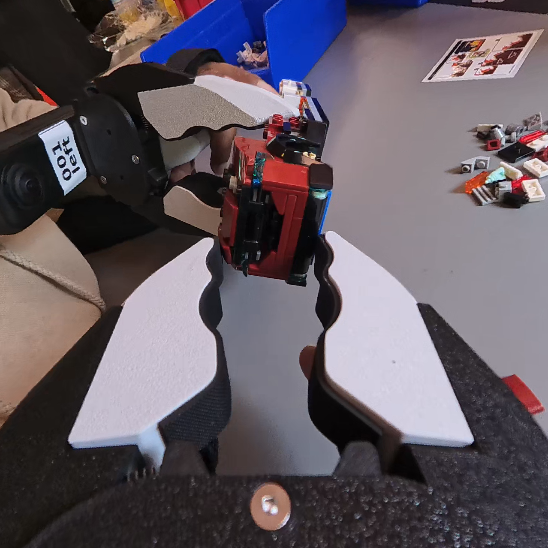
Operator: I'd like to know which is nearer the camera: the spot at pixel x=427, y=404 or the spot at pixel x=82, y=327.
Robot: spot at pixel x=427, y=404
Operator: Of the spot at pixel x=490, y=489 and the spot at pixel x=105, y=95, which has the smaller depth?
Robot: spot at pixel x=490, y=489
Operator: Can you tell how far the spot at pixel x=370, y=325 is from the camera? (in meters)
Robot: 0.087
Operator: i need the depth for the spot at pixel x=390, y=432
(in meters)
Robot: 0.064
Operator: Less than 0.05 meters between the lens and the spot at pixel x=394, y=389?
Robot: No
